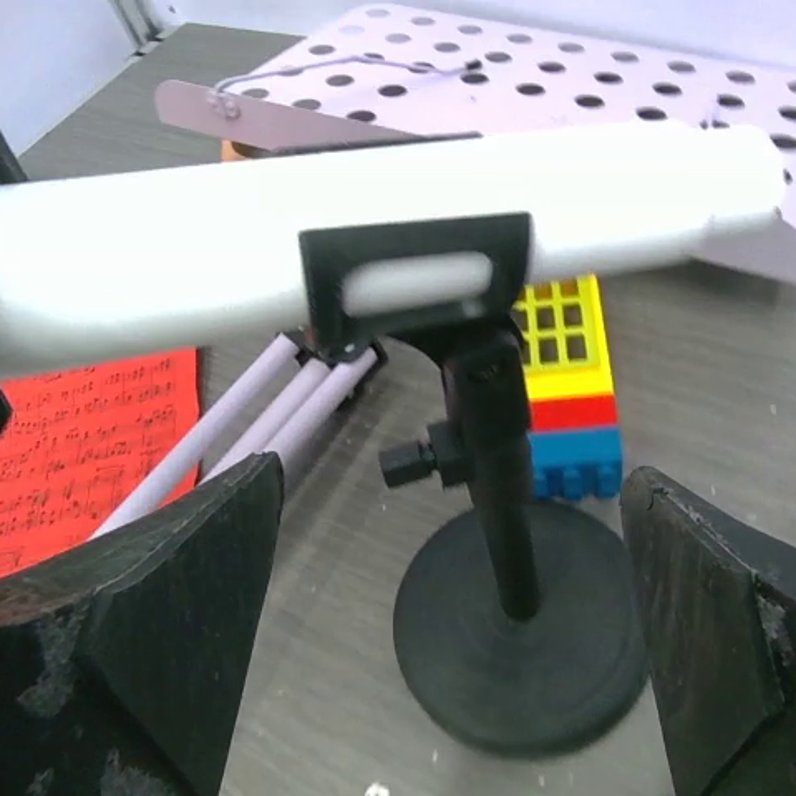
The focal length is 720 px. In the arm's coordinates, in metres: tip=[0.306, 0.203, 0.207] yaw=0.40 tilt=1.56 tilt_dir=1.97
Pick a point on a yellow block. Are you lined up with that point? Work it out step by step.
Yellow block: at (558, 310)
Going straight down, the gripper lands at: (539, 715)
Error right in the picture ≈ 0.025 m
Error up in the picture ≈ 0.190 m
Picture right, in the arm's axes = (cos(yaw), sin(yaw)) = (cos(0.40), sin(0.40)) = (0.921, 0.389)
Picture up, in the arm's axes = (-sin(yaw), cos(yaw)) = (-0.389, 0.921)
Move = error right × picture right + error up × picture up = 0.025 × (0.921, 0.389) + 0.190 × (-0.389, 0.921) = (-0.051, 0.185) m
Target = tip + move = (0.306, 0.203) + (-0.051, 0.185) = (0.255, 0.388) m
Distance to move = √((-0.051)² + 0.185²) = 0.192 m
Lined up (within 0.02 m)? 0.192 ≥ 0.02, so no
